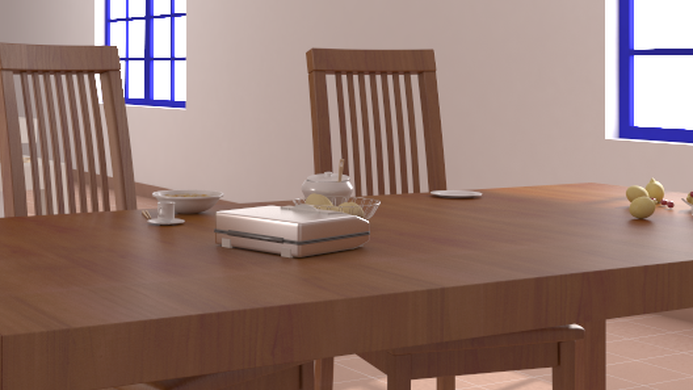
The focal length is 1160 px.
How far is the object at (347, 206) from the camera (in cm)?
202.9
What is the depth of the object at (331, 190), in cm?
216.9
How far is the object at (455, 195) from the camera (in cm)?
249.2
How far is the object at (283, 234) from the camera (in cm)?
179.2
